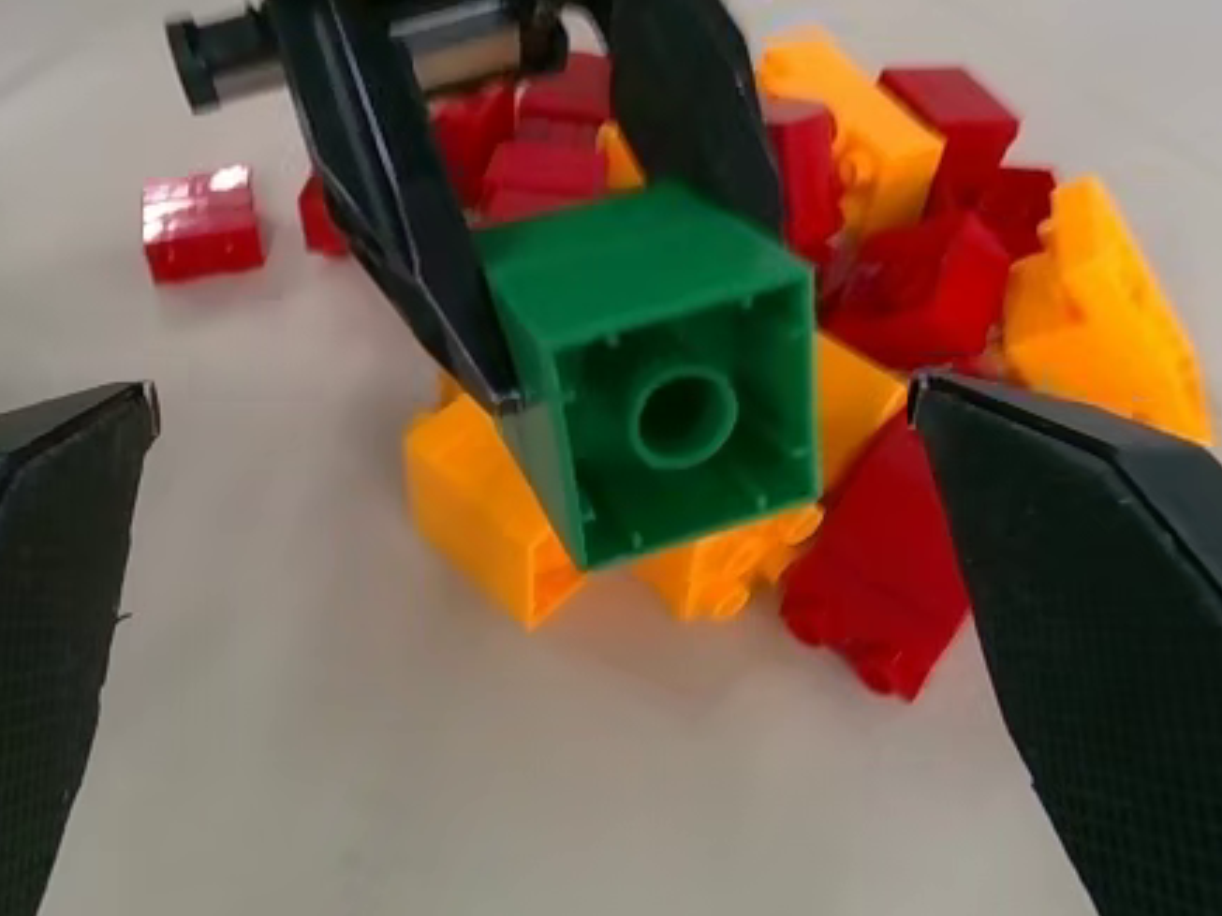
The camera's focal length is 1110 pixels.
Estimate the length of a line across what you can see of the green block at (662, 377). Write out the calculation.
Physical size ~ 4.7 cm
Opposite edges: (616, 199), (704, 536)
Size in the image = sqrt((704 - 616)**2 + (536 - 199)**2) = 348 px
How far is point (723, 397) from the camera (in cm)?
13.0
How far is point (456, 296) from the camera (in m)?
0.138
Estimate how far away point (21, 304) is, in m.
0.295
